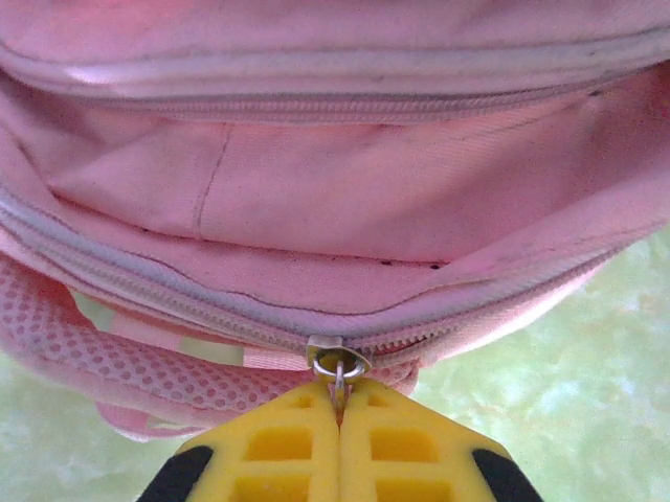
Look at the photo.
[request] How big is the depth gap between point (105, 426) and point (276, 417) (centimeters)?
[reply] 9.5 cm
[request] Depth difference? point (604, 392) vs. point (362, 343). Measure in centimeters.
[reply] 10.6 cm
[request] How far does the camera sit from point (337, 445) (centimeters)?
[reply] 6.4 cm
